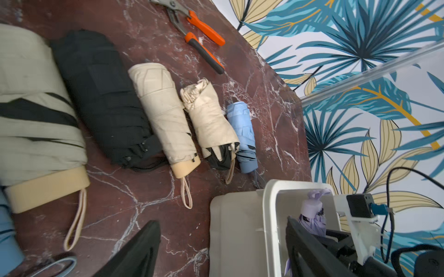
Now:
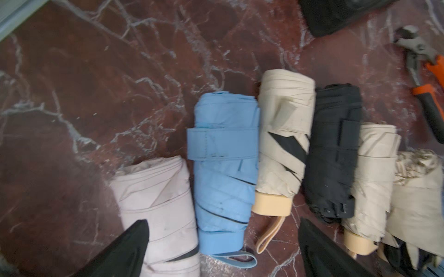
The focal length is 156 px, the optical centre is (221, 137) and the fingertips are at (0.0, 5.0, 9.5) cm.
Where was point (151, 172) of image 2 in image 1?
out of view
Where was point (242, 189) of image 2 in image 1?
out of view
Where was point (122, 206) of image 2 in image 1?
out of view
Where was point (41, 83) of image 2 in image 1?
out of view
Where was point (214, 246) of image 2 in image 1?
out of view
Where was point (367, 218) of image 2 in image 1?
[173, 145]
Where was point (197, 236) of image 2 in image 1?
out of view
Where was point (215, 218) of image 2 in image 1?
out of view
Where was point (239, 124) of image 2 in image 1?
out of view
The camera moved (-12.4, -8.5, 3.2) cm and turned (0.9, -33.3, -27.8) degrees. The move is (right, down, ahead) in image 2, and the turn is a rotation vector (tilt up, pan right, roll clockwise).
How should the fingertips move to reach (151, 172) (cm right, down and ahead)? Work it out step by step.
Same point in image 1: out of view, so can't triangulate
Depth by eye ≈ 13.6 cm
Right of the camera ≈ -6.1 cm
Down from the camera ≈ 2.8 cm
Offset = (right, down, depth) − fingertips = (-6.1, 2.8, 13.6) − (0.0, 5.0, 9.5) = (-6.1, -2.2, 4.1) cm
Between the fingers? no
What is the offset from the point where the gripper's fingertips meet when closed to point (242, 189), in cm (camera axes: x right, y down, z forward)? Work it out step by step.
Same point in image 1: out of view, so can't triangulate
Depth by eye ≈ 16.2 cm
Right of the camera ≈ 2.2 cm
Down from the camera ≈ 5.1 cm
Offset = (right, down, depth) − fingertips = (2.2, 5.1, 16.2) − (0.0, 5.0, 9.5) = (2.2, 0.1, 6.7) cm
Between the fingers? no
